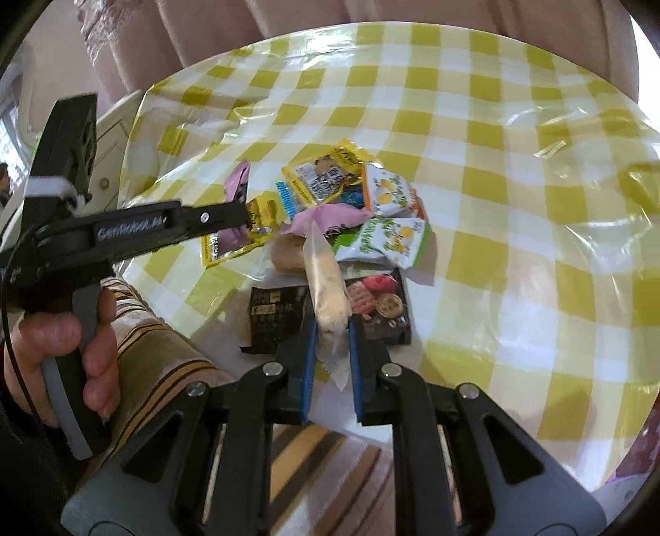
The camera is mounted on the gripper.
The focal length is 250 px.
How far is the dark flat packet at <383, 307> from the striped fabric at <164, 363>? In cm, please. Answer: The direct distance between the dark flat packet at <383, 307> and the striped fabric at <164, 363> works out to 15.8 centimetres.
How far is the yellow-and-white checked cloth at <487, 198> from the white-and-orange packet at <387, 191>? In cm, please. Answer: The direct distance between the yellow-and-white checked cloth at <487, 198> and the white-and-orange packet at <387, 191> works out to 12.1 centimetres.
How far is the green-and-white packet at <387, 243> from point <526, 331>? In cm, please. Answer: The direct distance between the green-and-white packet at <387, 243> and point <526, 331> works out to 13.7 centimetres.
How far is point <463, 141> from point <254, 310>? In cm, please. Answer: The direct distance between point <463, 141> and point <254, 310> works out to 32.9 centimetres.
